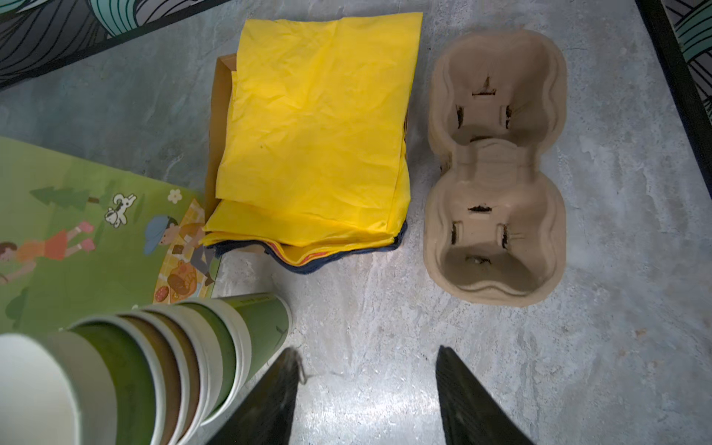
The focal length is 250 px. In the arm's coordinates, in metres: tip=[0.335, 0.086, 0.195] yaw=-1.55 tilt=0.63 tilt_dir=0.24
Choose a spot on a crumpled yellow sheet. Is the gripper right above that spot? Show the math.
Crumpled yellow sheet: pixel (320, 146)
Going straight down, the gripper lands at: (390, 294)
Offset right in the image ≈ -0.069 m
Offset up in the image ≈ 0.146 m
Image right, in the arm's axes = (cos(yaw), sin(yaw)) = (cos(-1.55), sin(-1.55)) = (0.021, -1.000)
Image up, in the arm's axes = (-sin(yaw), cos(yaw)) = (1.000, 0.021)
Move = offset right × image right + offset up × image up = -0.069 × (0.021, -1.000) + 0.146 × (1.000, 0.021) = (0.145, 0.072) m
Goal = tip + move = (0.335, 0.086) + (0.145, 0.072) = (0.480, 0.158) m
Distance to move = √(0.145² + 0.072²) = 0.162 m
Lined up (within 0.02 m)? 0.162 ≥ 0.02, so no
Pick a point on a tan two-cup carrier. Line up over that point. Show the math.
Tan two-cup carrier: pixel (497, 166)
Going straight down, the gripper lands at: (390, 294)
Offset right in the image ≈ 0.092 m
Offset up in the image ≈ 0.106 m
Image right, in the arm's axes = (cos(yaw), sin(yaw)) = (cos(-1.55), sin(-1.55)) = (0.021, -1.000)
Image up, in the arm's axes = (-sin(yaw), cos(yaw)) = (1.000, 0.021)
Move = offset right × image right + offset up × image up = 0.092 × (0.021, -1.000) + 0.106 × (1.000, 0.021) = (0.108, -0.090) m
Goal = tip + move = (0.335, 0.086) + (0.108, -0.090) = (0.443, -0.004) m
Distance to move = √(0.108² + (-0.090)²) = 0.141 m
Already lined up (within 0.02 m)? 0.141 ≥ 0.02, so no
